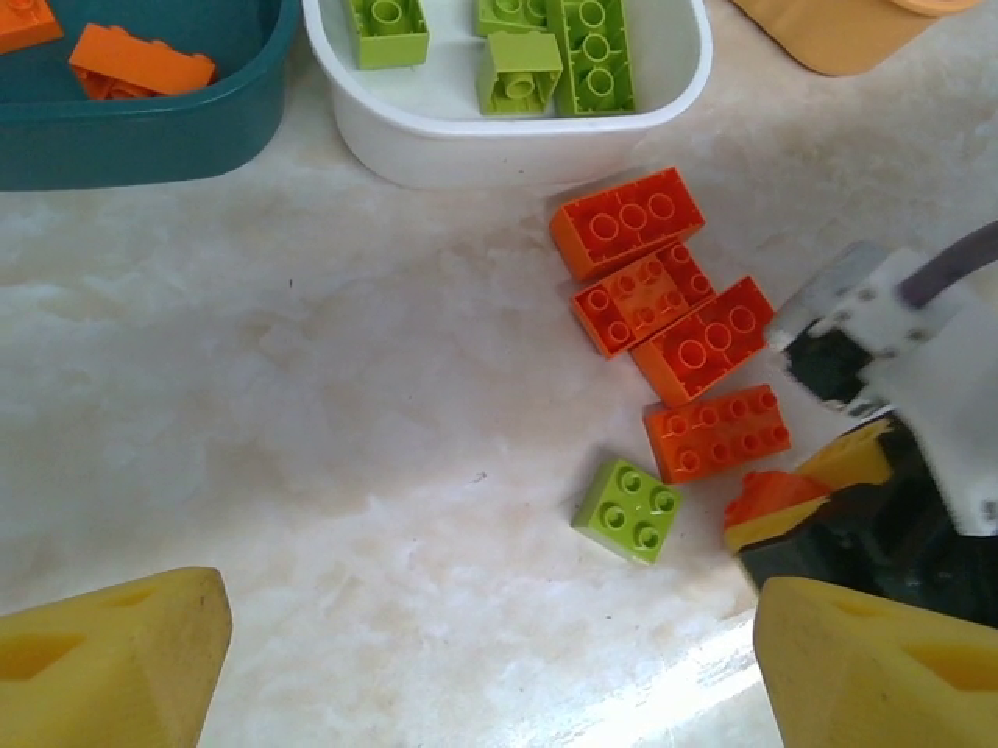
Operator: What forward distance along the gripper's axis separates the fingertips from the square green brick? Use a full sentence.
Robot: Only counting the approach direction, the square green brick is forward of the fingertip plane by 0.128 meters.
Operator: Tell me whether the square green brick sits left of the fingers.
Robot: No
